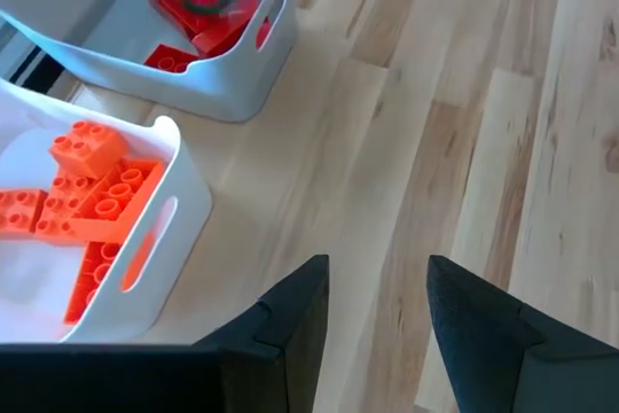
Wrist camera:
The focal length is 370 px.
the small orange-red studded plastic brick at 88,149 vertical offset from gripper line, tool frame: 11 millimeters up
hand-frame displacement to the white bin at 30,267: 234 millimeters to the left, 70 millimeters down, 130 millimeters forward
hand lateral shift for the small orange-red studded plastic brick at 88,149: 180 millimeters to the left
